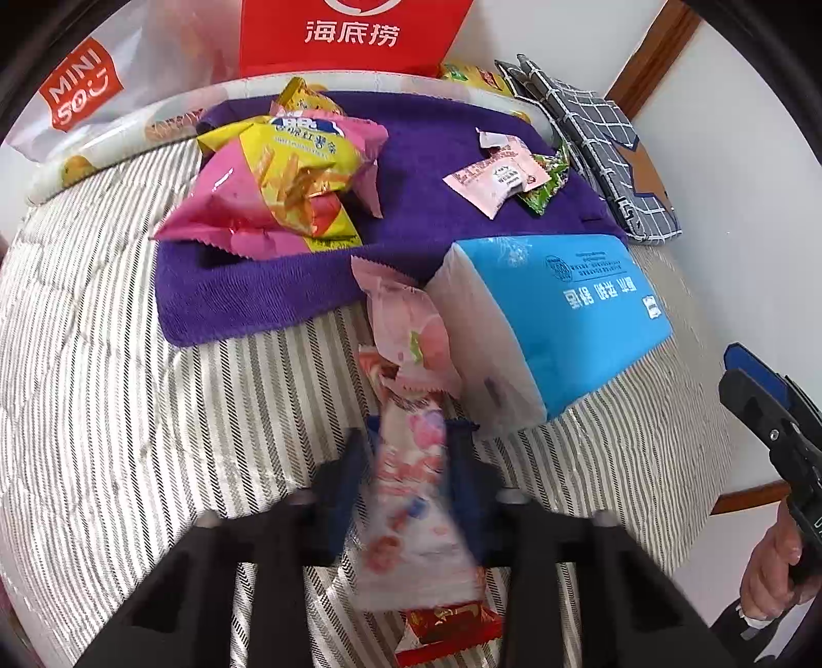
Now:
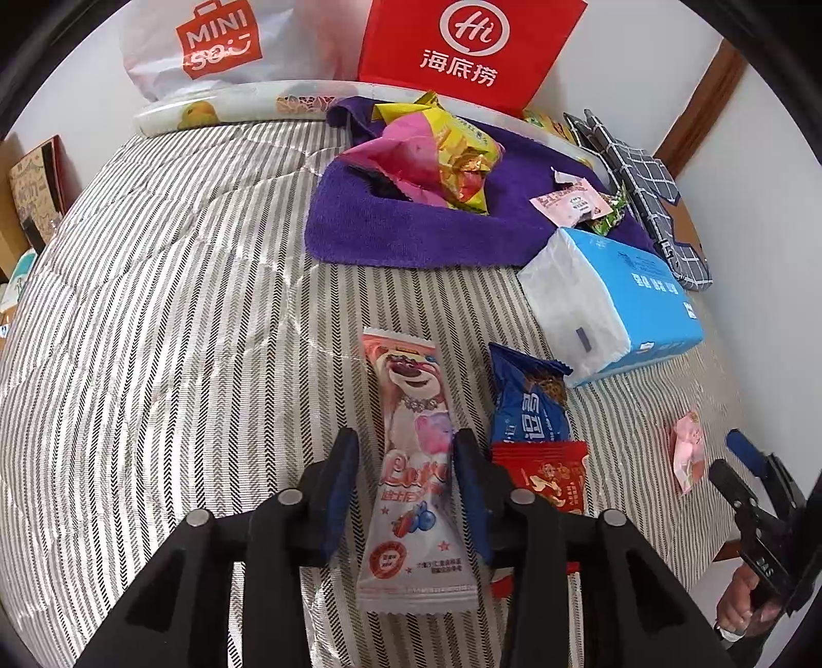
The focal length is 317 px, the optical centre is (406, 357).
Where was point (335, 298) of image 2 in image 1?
[198, 392]
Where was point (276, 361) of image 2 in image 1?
[161, 473]
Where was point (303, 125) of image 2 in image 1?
[179, 147]
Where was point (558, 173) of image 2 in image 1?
[484, 135]
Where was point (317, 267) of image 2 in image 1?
[180, 355]
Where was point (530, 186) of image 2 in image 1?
[446, 159]
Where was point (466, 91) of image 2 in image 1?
[365, 57]
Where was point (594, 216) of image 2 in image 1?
[527, 188]
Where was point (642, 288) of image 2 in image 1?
[580, 309]
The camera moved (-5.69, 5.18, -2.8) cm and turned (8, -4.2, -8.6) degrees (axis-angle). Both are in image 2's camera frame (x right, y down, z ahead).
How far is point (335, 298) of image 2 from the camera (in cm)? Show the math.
In image 1: (198, 392)
Lens distortion: too large to triangulate
Estimated depth: about 16.3 cm
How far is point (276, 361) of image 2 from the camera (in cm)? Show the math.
In image 1: (161, 473)
Lens distortion: too large to triangulate
Estimated depth: about 13.9 cm
